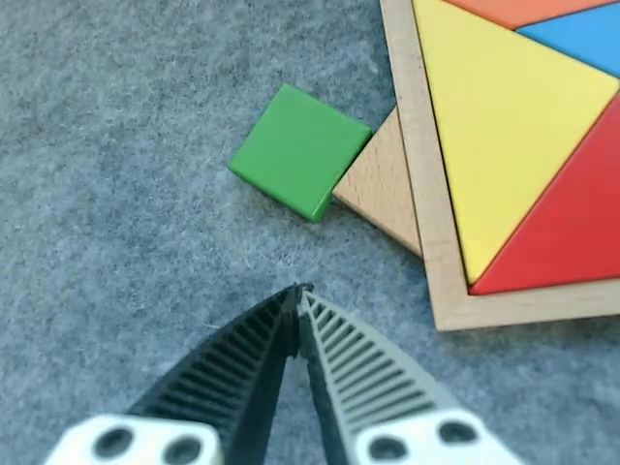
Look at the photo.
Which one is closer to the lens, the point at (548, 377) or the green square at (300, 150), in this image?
the point at (548, 377)

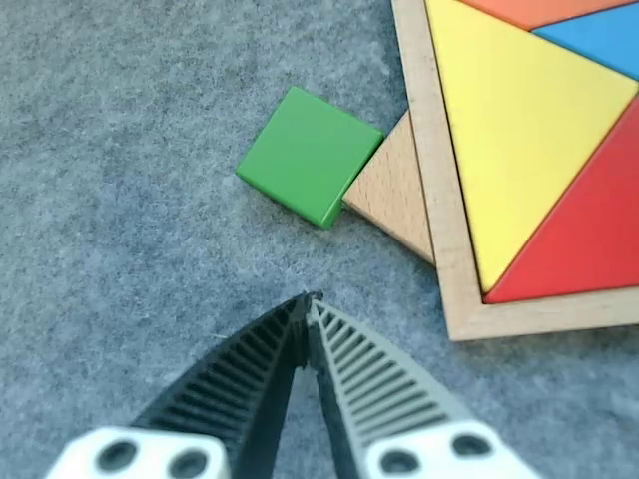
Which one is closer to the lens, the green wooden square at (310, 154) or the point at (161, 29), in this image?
the green wooden square at (310, 154)

